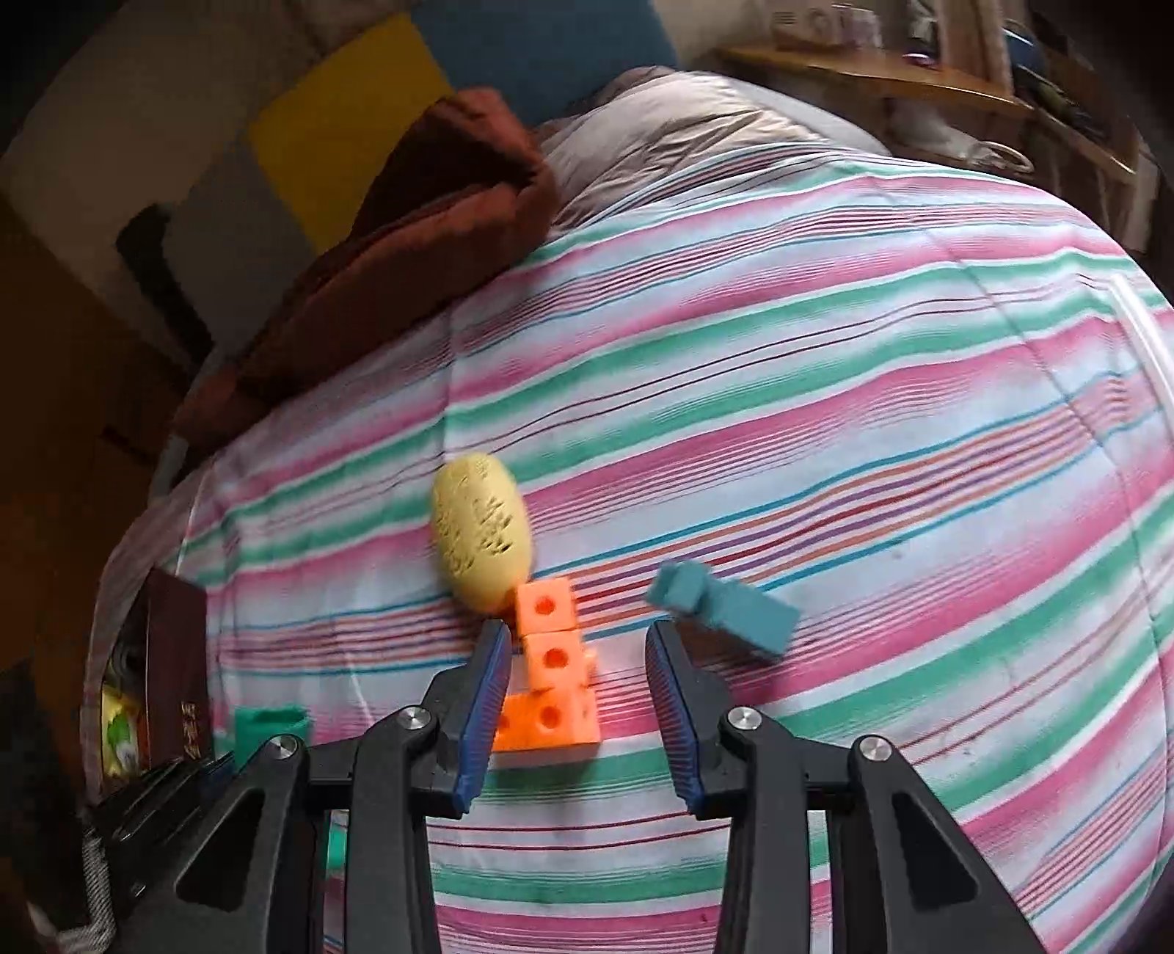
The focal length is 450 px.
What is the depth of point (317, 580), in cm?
23.0
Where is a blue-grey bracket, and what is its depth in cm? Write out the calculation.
Position in the image: (721, 604)
Endpoints: (713, 629), (734, 580)
Size in the image = √((734 − 713)² + (629 − 580)²) = 53 px
True size ≈ 1.6 cm
Distance from the camera = focal length × true size ÷ size in the image = 450 × 1.6 ÷ 53 = 13.6 cm
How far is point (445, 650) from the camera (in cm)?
18.4
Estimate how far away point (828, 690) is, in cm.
12.5
